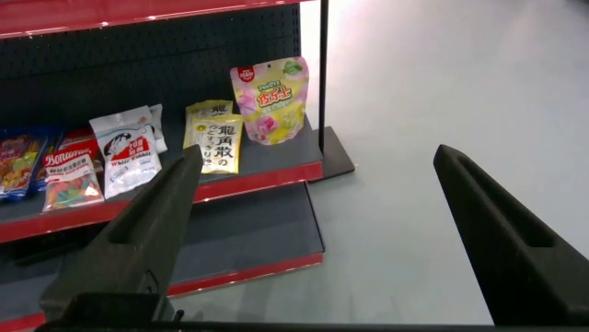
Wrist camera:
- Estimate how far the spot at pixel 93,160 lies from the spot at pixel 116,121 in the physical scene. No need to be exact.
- They're about 113 mm apart.
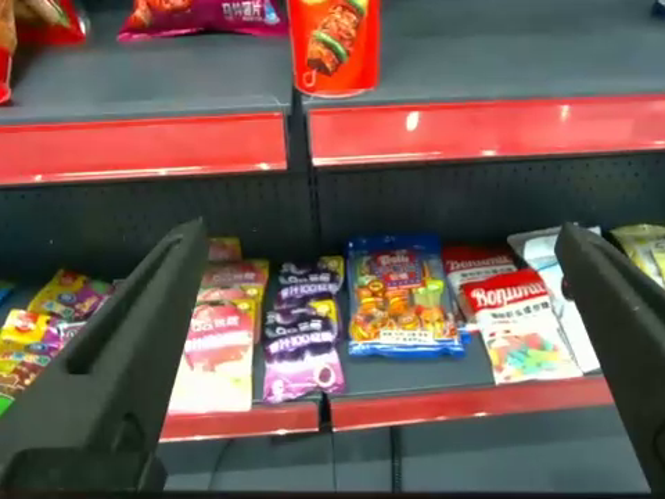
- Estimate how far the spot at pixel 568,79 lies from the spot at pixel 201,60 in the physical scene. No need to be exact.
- They're about 305 mm apart.
